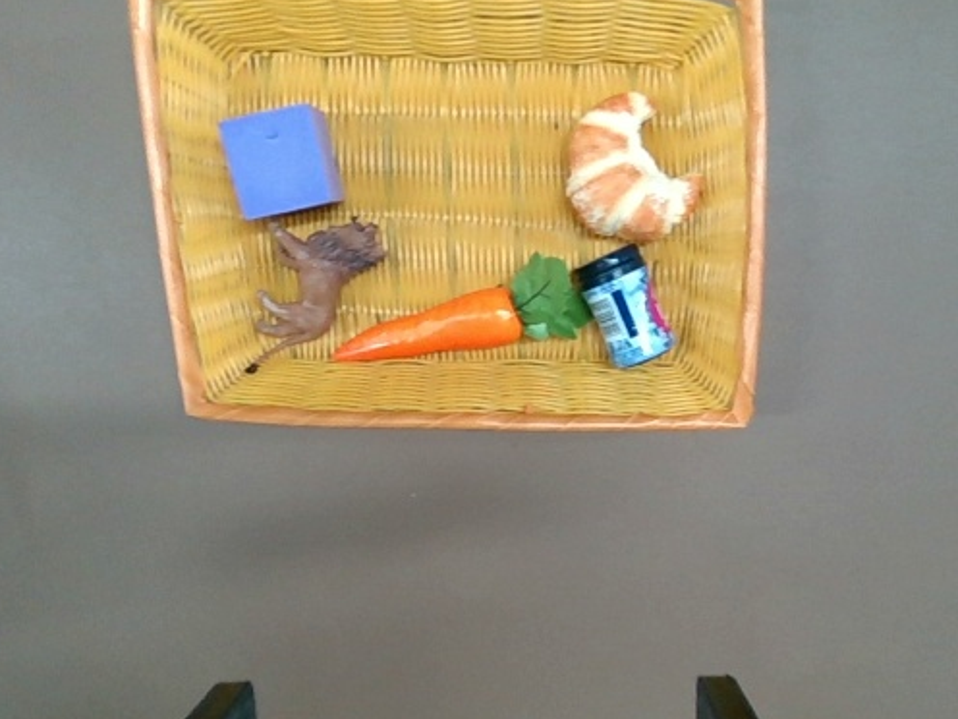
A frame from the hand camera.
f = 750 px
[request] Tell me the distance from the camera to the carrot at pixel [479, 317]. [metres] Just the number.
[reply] 0.530
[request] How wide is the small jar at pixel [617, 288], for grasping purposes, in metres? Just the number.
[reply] 0.041
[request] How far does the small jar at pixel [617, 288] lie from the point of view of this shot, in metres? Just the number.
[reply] 0.512
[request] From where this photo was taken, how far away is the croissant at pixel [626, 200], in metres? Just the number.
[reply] 0.499
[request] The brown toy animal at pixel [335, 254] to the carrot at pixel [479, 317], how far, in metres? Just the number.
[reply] 0.111
